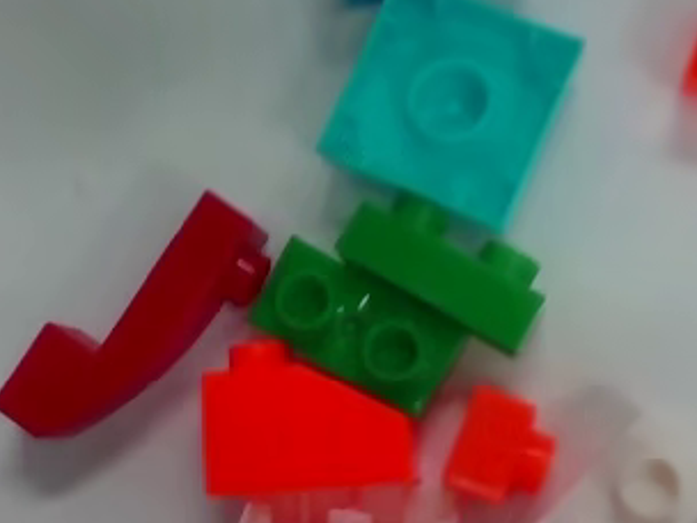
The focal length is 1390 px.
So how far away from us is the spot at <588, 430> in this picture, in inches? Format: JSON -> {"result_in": 8.6}
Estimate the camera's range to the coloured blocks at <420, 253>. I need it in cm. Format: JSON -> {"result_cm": 20.8}
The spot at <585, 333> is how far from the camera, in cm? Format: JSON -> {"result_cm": 22.0}
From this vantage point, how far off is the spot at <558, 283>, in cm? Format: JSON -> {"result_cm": 22.1}
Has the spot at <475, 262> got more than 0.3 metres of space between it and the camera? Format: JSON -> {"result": false}
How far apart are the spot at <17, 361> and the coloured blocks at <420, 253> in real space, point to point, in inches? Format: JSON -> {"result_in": 2.8}
